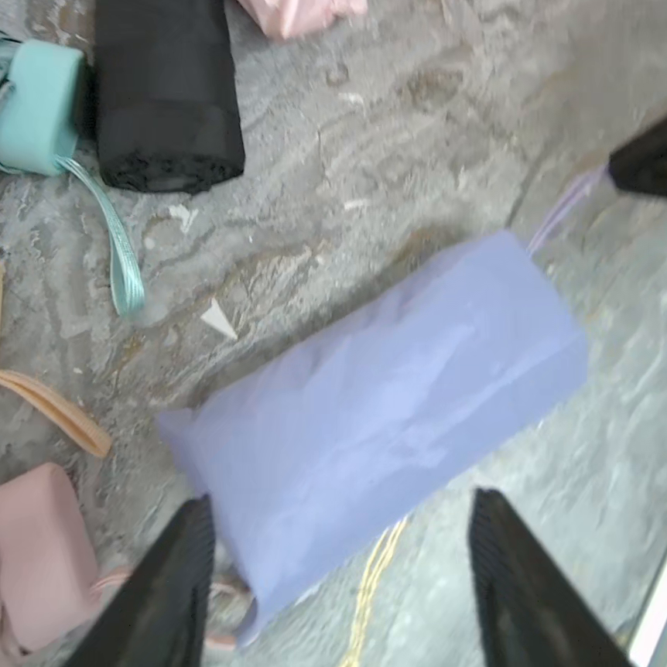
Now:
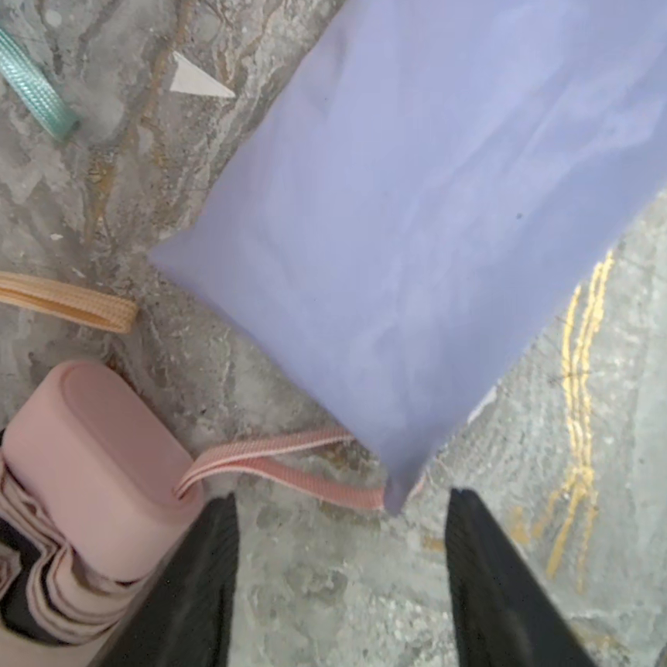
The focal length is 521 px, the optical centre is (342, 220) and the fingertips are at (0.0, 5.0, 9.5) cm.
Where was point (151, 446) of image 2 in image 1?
[83, 550]
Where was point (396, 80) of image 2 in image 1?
[337, 387]
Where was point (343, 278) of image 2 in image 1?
[274, 478]
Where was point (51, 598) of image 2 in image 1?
out of view
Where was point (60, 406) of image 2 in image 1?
[48, 495]
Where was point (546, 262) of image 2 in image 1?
[374, 511]
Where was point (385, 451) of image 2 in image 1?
[263, 597]
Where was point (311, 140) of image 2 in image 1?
[285, 397]
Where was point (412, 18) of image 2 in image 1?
[355, 363]
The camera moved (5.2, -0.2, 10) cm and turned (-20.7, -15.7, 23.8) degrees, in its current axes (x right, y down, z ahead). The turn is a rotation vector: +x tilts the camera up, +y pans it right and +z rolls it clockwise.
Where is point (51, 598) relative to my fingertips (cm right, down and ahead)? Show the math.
Match in image 1: out of view, so can't triangulate
Depth ≈ 12.8 cm
Right of the camera ≈ -7.1 cm
Down from the camera ≈ 8.7 cm
Offset = (right, down, depth) - fingertips = (-7.1, 8.7, 12.8) - (0.0, 5.0, 9.5) = (-7.1, 3.7, 3.3) cm
Between the fingers? no
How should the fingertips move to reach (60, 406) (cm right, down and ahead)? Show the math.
Match in image 1: (48, 495)
Lens distortion: small
Without the rotation = (48, 495) rotated by (20.7, 15.7, -23.8) degrees = (308, 325)
Disparity in x = 308 - 60 = 248 px
Pixels from centre = 308 - 342 = -34 px
Depth = (focal length × move right - pixels from centre × move ahead) / disparity = (521 × 5.2 - (-34) × 10) / 248 = (2709.2 - (-340)) / 248 = 3049.2 / 248 = 12.3 cm
Right of the camera ≈ -6.6 cm
Down from the camera ≈ 4.1 cm
Offset = (right, down, depth) - fingertips = (-6.6, 4.1, 12.3) - (0.0, 5.0, 9.5) = (-6.6, -0.9, 2.8) cm
Between the fingers? no
